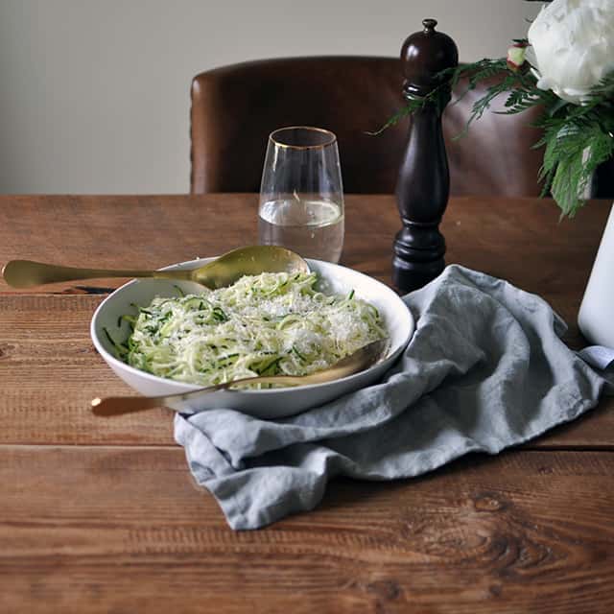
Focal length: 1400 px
1. 0.1 m of clearance, enough for the drinking glass at x=302, y=193?
yes
2. Longest visible extent of the drinking glass at x=302, y=193?
about 0.13 m
3. I'd like the distance from the camera to the drinking glass at x=302, y=193.
about 1.37 m
4. Identify the one closer to the camera: the wooden pepper mill or the gray linen napkin.
the gray linen napkin
5. how long is the thing, the wooden pepper mill
about 0.26 m
6. Can u tell how long the gold serving spoon at x=319, y=376 is
about 0.24 m
